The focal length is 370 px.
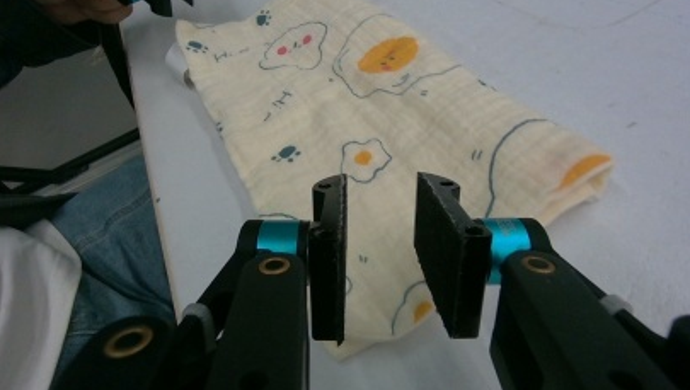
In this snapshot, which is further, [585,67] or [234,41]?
[234,41]

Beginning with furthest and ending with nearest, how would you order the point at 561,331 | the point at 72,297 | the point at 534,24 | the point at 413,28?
the point at 72,297 > the point at 413,28 > the point at 534,24 > the point at 561,331

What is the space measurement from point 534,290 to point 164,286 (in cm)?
34.2

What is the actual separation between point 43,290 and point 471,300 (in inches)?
13.15

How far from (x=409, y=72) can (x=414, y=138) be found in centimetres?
5.1

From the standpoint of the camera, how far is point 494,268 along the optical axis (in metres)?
0.076

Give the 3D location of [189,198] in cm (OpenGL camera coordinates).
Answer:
(-9.2, -0.2, -21.9)

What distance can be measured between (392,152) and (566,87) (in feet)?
0.314

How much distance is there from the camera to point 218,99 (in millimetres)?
273

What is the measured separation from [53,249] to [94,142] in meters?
1.346

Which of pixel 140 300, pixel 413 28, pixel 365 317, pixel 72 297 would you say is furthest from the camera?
pixel 140 300

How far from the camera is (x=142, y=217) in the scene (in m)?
0.342

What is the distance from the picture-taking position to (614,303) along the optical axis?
0.065 m

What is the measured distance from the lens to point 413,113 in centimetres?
20.9

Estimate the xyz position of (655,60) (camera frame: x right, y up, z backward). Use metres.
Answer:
(0.157, 0.068, -0.186)

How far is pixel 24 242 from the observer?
1.001ft

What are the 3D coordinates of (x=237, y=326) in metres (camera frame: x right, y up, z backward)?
(-0.016, -0.019, -0.054)

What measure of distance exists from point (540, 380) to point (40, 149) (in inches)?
77.01

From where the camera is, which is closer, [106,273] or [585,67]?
[585,67]

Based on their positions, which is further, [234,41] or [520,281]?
[234,41]

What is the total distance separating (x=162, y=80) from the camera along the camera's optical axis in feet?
1.038

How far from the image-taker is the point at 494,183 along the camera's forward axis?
0.544 feet

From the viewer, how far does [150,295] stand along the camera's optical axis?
33.2 centimetres
